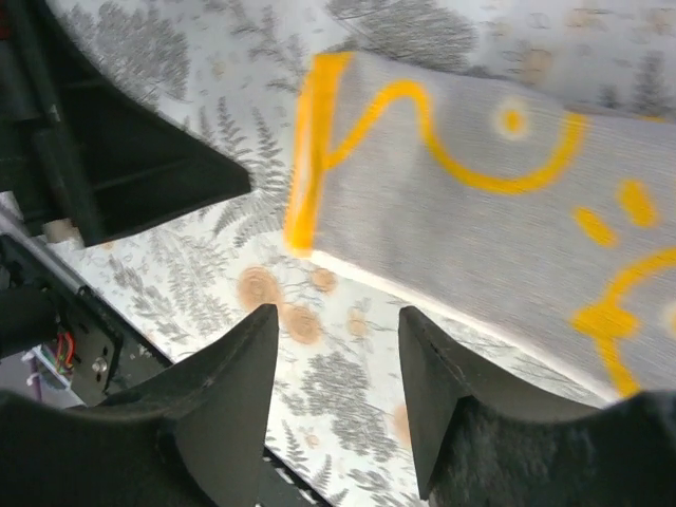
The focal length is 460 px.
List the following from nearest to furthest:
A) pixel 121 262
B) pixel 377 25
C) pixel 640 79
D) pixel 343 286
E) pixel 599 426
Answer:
pixel 599 426
pixel 640 79
pixel 377 25
pixel 343 286
pixel 121 262

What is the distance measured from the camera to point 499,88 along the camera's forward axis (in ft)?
0.721

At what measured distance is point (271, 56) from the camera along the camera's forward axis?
0.293 m

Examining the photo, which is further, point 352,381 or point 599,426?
point 352,381

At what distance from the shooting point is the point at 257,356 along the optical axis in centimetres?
11.1

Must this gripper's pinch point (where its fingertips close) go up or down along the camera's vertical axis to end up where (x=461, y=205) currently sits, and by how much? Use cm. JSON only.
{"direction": "up", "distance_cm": 4.4}

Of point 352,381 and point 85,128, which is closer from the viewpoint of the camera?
point 85,128

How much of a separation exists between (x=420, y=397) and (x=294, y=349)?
9.22 inches

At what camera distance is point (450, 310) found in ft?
0.834

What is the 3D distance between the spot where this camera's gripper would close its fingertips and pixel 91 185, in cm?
11.6

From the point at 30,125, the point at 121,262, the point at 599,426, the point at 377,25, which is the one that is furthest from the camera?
the point at 121,262

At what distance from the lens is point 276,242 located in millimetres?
321

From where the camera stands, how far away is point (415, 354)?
0.112 metres

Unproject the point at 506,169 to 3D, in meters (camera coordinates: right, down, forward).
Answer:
(0.082, -0.041, 0.223)

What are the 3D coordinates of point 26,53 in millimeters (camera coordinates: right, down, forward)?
(-110, -71, 162)

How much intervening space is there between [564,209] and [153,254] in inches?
12.26

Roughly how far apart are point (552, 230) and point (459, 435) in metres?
0.172

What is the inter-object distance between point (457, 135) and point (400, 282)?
89mm

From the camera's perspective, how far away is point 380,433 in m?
0.310

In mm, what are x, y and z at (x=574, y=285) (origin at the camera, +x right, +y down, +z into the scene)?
(112, 15, 217)

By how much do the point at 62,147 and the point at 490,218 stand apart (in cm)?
19.4

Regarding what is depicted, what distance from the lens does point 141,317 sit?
0.408m

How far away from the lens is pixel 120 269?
40.9cm

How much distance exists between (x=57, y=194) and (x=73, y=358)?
345 mm

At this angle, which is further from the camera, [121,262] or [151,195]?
[121,262]

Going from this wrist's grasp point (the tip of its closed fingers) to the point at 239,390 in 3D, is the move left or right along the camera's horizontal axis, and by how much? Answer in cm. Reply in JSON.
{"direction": "left", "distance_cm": 2.0}

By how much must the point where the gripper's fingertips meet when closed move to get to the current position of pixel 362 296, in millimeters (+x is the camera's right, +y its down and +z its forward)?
(16, 9, 147)
